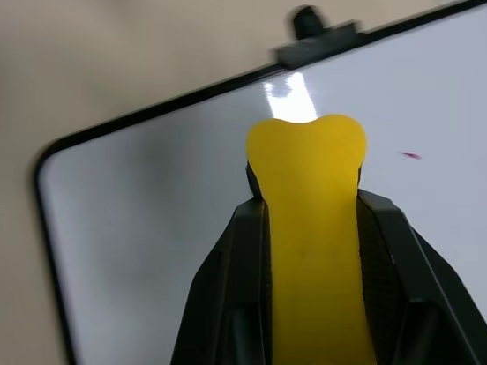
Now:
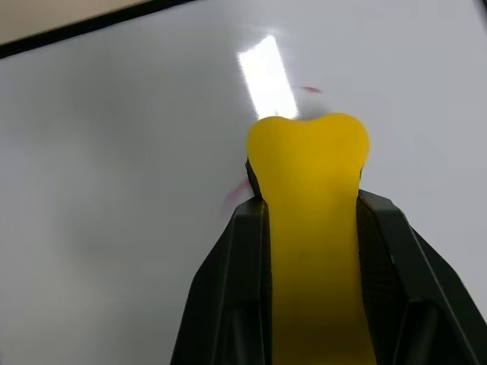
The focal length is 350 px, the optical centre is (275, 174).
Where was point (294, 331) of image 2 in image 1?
moved
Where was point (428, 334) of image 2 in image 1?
on the gripper
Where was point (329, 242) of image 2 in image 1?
moved
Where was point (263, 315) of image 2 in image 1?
on the gripper
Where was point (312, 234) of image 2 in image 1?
moved
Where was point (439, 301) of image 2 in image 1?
on the gripper
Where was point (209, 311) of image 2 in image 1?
on the gripper
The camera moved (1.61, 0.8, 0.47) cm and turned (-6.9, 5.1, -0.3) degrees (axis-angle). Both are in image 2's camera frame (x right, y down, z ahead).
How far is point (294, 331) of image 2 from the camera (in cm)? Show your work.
Same point in image 1: it moved, so can't triangulate
Depth ≈ 8.2 cm
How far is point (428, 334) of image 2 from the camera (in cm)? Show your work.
Same point in image 1: it moves with the camera, so can't triangulate
Depth ≈ 6.2 cm
